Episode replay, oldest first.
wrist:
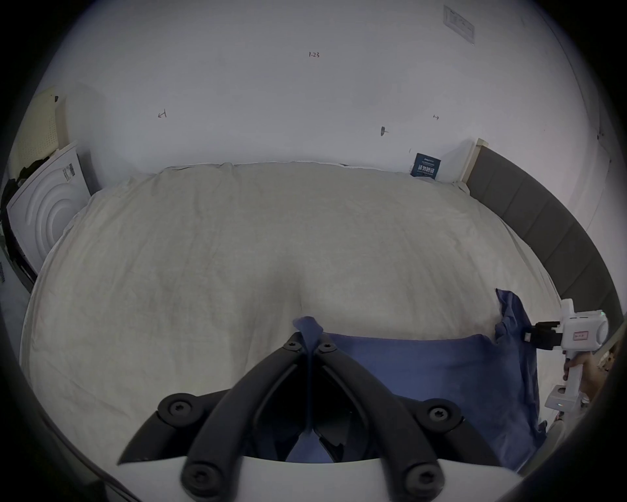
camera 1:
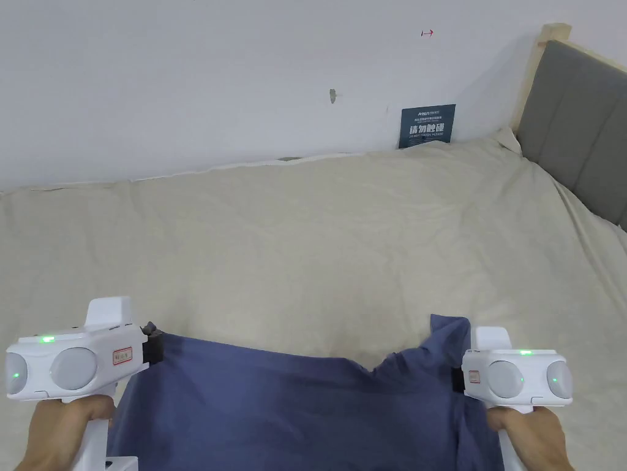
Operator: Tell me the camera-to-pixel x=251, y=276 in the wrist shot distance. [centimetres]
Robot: 28.1 centimetres
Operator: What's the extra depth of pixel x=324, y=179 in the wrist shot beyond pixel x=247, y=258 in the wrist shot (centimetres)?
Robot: 27.3 centimetres
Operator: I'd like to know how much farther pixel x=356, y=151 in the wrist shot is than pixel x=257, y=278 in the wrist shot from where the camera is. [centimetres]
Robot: 46.6 centimetres
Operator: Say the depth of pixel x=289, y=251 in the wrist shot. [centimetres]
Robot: 33.1 centimetres
